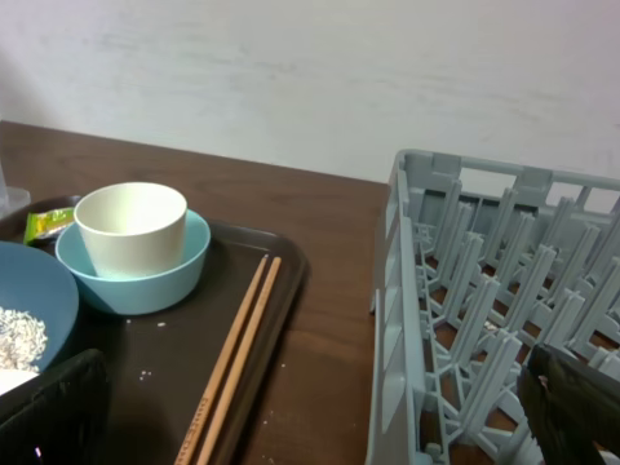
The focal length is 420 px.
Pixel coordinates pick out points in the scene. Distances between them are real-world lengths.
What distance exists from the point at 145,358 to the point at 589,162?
579 mm

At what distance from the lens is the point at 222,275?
1.266 ft

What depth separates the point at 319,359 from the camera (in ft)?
1.03

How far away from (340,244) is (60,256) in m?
0.26

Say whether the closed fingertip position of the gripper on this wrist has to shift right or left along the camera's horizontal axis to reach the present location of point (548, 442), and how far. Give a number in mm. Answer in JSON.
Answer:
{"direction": "right", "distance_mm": 50}

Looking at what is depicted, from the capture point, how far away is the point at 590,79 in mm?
507

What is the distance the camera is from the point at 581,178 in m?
0.43

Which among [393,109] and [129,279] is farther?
[393,109]

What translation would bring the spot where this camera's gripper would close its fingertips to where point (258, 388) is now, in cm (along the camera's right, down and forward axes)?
(-3.4, 7.0, 18.7)

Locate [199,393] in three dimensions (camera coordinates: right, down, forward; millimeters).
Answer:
(-73, 106, 277)

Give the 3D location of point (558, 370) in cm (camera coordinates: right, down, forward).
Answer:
(4.9, 2.7, 8.3)

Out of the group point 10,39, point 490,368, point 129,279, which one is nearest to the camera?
point 490,368

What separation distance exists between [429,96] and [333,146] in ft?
0.48

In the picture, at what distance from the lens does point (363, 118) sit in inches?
22.73

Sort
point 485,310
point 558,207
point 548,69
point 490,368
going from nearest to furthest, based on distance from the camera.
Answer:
point 490,368 → point 485,310 → point 558,207 → point 548,69

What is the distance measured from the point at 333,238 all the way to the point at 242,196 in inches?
5.49

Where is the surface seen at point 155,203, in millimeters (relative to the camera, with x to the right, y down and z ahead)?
(-121, -23, 328)

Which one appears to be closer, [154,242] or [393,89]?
[154,242]

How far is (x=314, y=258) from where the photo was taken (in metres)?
0.43

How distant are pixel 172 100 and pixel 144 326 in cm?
40.2

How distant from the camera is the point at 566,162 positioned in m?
0.56

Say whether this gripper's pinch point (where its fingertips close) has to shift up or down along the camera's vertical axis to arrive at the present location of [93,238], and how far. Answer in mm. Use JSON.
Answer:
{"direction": "up", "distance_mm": 31}

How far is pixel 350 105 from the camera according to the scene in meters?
0.57

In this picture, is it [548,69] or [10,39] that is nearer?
[548,69]

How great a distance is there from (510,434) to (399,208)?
16.0cm

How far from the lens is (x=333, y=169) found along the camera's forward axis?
2.032 ft

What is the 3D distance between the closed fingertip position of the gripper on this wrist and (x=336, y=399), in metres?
0.21
